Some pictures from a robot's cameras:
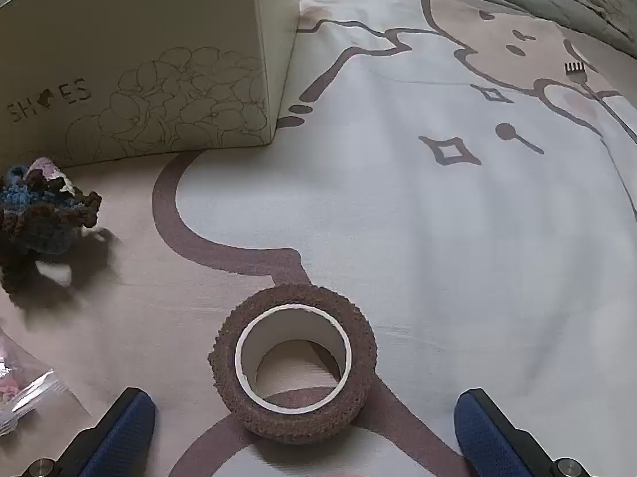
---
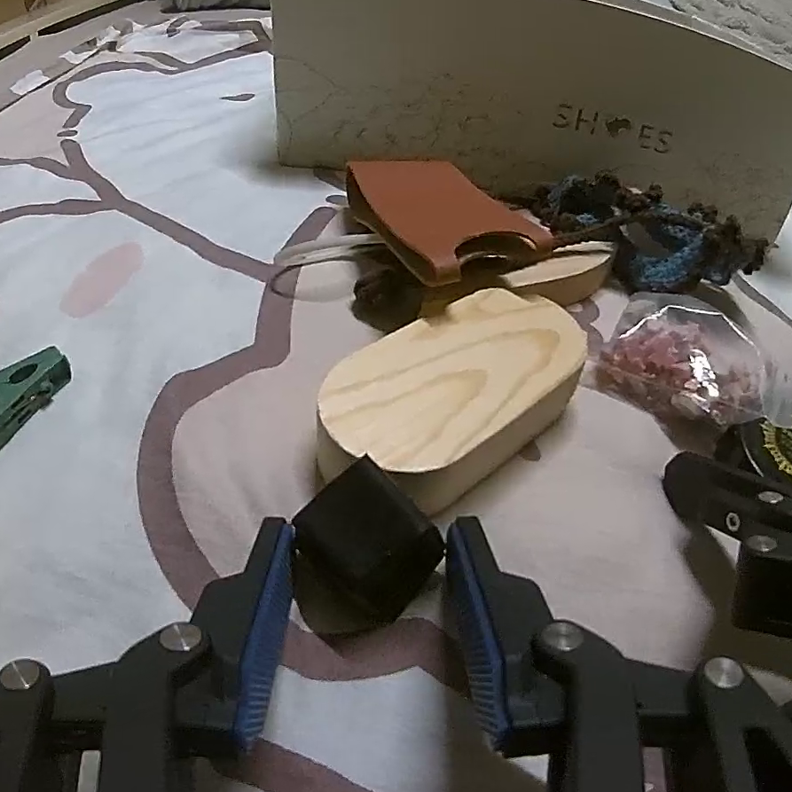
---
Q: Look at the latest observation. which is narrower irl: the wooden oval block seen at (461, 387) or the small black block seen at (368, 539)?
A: the small black block
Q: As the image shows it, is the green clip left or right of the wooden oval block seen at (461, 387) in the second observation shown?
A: left
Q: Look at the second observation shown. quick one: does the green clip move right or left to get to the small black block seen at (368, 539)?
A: right
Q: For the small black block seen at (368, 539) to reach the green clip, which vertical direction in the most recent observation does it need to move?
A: up
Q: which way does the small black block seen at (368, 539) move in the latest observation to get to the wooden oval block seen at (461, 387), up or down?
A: up
